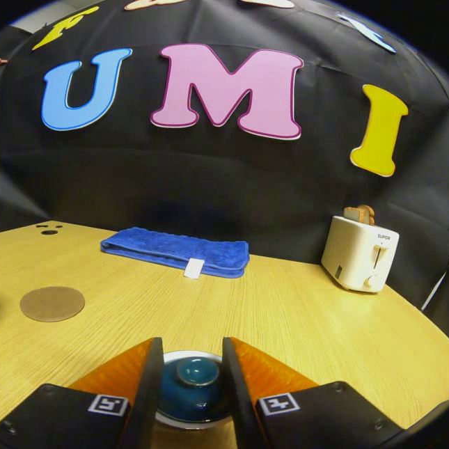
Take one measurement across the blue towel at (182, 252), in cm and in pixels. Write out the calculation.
True size ≈ 38.3 cm
Opposite edges: (102, 242), (248, 261)
Size in the image = √((248 - 102)² + (261 - 242)²) = 147 px
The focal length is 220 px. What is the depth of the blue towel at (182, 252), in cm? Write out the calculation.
Distance = focal length · true size / size in the image = 220 · 38.3 / 147 = 57.3 cm
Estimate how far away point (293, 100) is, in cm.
41.7
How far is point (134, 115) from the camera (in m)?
0.516
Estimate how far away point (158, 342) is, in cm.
13.6
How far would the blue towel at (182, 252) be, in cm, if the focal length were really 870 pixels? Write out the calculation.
Distance = focal length · true size / size in the image = 870 · 38.3 / 147 = 226.7 cm
